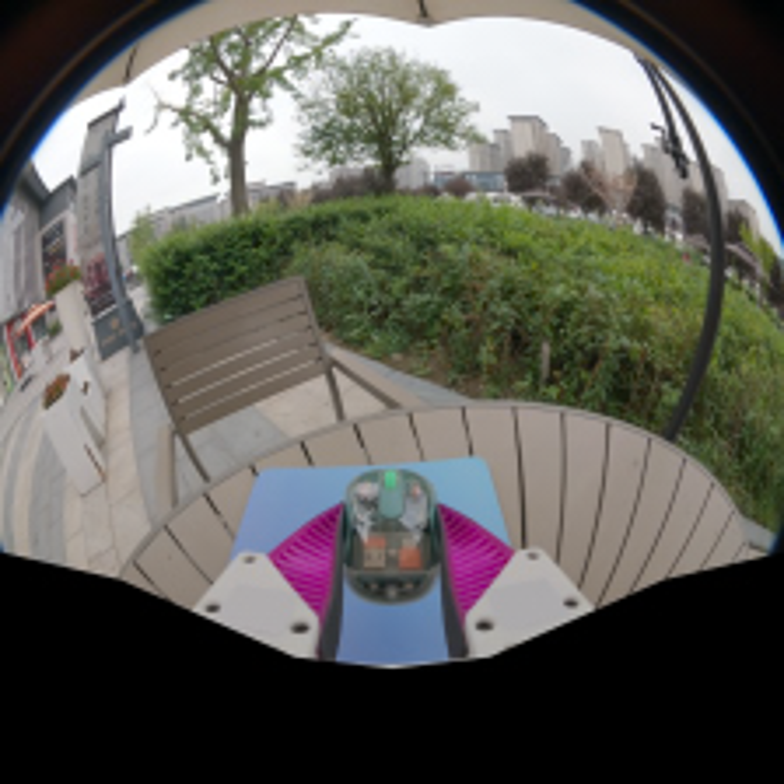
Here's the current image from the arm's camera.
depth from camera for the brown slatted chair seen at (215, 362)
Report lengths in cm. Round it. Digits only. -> 68
